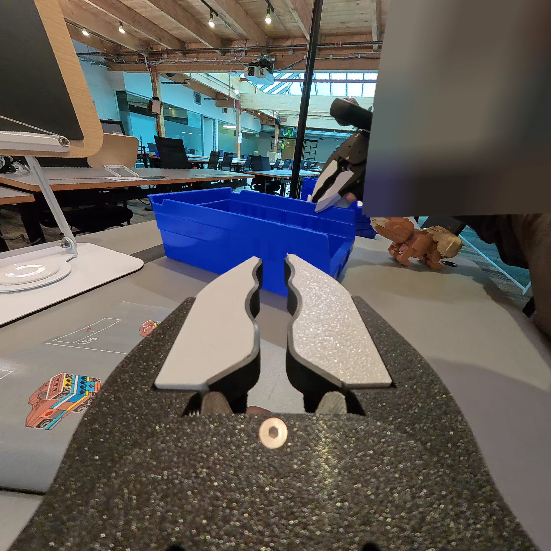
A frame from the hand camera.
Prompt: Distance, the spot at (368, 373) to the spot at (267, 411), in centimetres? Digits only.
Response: 13.9

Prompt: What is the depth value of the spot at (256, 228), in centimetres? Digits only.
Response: 29.6

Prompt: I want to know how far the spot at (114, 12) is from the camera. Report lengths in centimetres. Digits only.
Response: 446.2

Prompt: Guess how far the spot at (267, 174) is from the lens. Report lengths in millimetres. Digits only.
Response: 3915

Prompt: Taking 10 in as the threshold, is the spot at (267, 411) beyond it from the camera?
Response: No

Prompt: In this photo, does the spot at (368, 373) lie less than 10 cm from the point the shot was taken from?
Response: Yes

